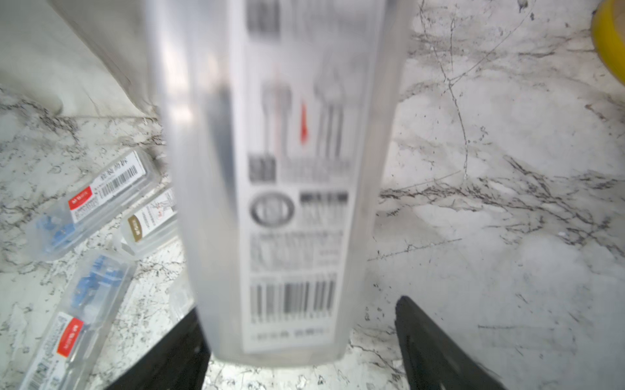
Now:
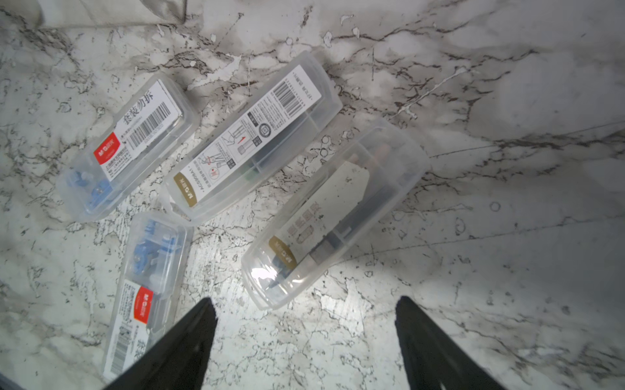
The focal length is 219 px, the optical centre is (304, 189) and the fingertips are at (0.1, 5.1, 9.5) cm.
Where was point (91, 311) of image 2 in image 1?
[12, 358]
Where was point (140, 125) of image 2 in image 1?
[112, 181]
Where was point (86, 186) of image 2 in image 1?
[52, 229]
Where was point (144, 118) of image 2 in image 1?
[116, 176]
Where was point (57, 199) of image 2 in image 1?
[20, 243]
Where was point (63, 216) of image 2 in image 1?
[19, 259]
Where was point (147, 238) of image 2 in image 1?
[93, 271]
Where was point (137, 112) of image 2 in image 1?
[112, 172]
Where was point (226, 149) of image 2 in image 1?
[172, 197]
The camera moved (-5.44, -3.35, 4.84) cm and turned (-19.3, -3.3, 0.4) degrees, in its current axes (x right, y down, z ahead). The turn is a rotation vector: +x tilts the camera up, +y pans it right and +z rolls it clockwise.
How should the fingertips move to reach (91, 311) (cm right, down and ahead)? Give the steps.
Match in image 1: (12, 358)
Lens distortion: small
Without the rotation = (12, 358) rotated by (19.3, 3.3, -0.4) degrees = (87, 257)
Parallax in y = 257 − 311 = -54 px
Pixels from centre = 257 − 189 = 68 px
Depth = (focal length × move down − pixels from centre × move ahead) / parallax = (219 × (-3.35) − 68 × 4.84) / (-54) = (-733.65 − 329.12) / (-54) = -1062.77 / (-54) = 19.7 cm
Right of the camera ≈ -19.3 cm
Down from the camera ≈ 10.4 cm
From the fingertips = (right, down, depth) − fingertips = (-19.3, 10.4, 19.7) − (0.1, 5.1, 9.5) = (-19.4, 5.3, 10.2) cm
Would the fingertips close on that exact spot? no
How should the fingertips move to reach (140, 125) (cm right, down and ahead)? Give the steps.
Match in image 1: (112, 181)
Lens distortion: small
Without the rotation = (112, 181) rotated by (19.3, 3.3, -0.4) degrees = (121, 107)
Parallax in x = 121 − 140 = -19 px
Pixels from centre = 121 − 304 = -183 px
Depth = (focal length × move right − pixels from centre × move ahead) / parallax = (219 × (-5.44) − (-183) × 4.84) / (-19) = (-1191.36 − (-885.72)) / (-19) = -305.64 / (-19) = 16.1 cm
Right of the camera ≈ -12.1 cm
Down from the camera ≈ -4.3 cm
From the fingertips = (right, down, depth) − fingertips = (-12.1, -4.3, 16.1) − (0.1, 5.1, 9.5) = (-12.2, -9.4, 6.6) cm
Would the fingertips close on that exact spot? no
